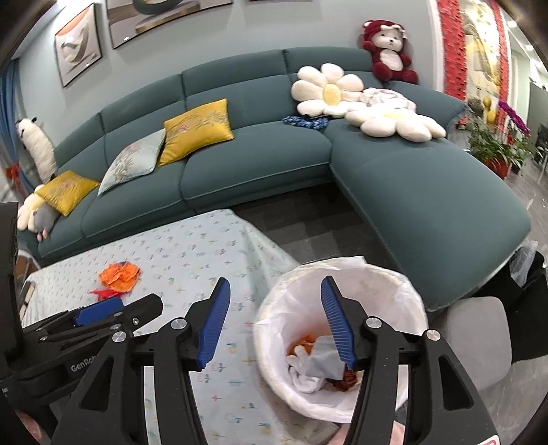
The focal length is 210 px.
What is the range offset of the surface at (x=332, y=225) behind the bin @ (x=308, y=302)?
66.4 cm
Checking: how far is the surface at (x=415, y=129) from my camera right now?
64.8 cm
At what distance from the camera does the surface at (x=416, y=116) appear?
75.4 cm
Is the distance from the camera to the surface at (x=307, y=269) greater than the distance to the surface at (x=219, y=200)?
no
